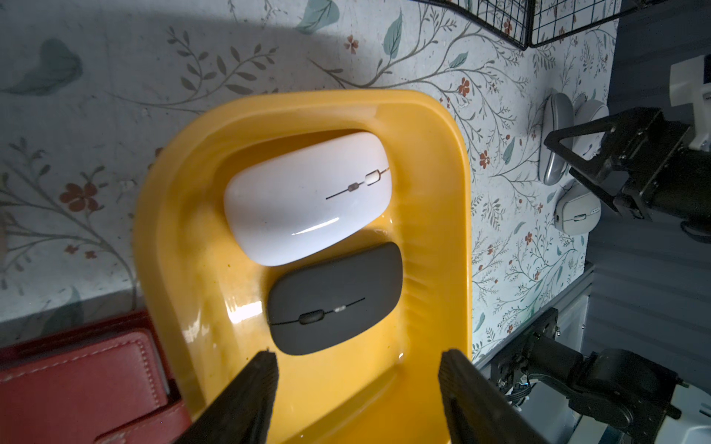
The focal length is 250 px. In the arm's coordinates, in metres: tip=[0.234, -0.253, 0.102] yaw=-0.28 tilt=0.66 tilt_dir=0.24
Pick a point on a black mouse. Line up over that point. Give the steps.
Black mouse: at (329, 299)
Going straight down, the gripper lands at: (295, 297)
Offset right in the picture: about 0.021 m
Offset up in the picture: about -0.004 m
Picture right, in the arm's axes = (cos(yaw), sin(yaw)) = (cos(-0.28), sin(-0.28)) = (0.961, -0.276)
Picture up, in the arm's axes = (-sin(yaw), cos(yaw)) = (0.276, 0.961)
Move = offset right * picture right + offset up * picture up = 0.021 * (0.961, -0.276) + (-0.004) * (0.276, 0.961) = (0.019, -0.010) m
Goal = tip + move = (0.234, -0.253) + (0.019, -0.010) = (0.253, -0.263) m
Distance to move = sqrt(0.019^2 + (-0.010)^2) = 0.021 m
Lined up before moving (within 0.02 m)? 0.021 >= 0.02, so no
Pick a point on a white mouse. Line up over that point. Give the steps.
White mouse: at (300, 201)
Going straight down, the gripper lands at: (295, 297)
Offset right in the picture: about 0.003 m
Offset up in the picture: about 0.054 m
Picture right, in the arm's axes = (cos(yaw), sin(yaw)) = (cos(-0.28), sin(-0.28)) = (0.961, -0.276)
Picture up, in the arm's axes = (-sin(yaw), cos(yaw)) = (0.276, 0.961)
Move = offset right * picture right + offset up * picture up = 0.003 * (0.961, -0.276) + 0.054 * (0.276, 0.961) = (0.018, 0.051) m
Goal = tip + move = (0.234, -0.253) + (0.018, 0.051) = (0.252, -0.202) m
Distance to move = sqrt(0.018^2 + 0.051^2) = 0.054 m
Lined up before moving (within 0.02 m)? 0.054 >= 0.02, so no
